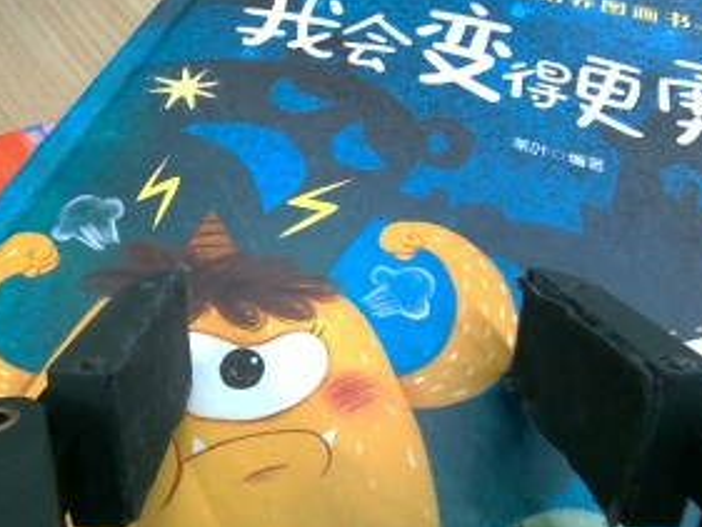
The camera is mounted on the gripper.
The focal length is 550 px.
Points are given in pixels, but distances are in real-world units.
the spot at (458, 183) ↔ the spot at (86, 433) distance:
9.9 cm.
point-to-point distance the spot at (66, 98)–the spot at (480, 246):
14.9 cm.
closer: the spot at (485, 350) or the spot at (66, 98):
The spot at (485, 350).
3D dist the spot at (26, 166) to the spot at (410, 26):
11.4 cm.
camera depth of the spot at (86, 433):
6.1 cm.
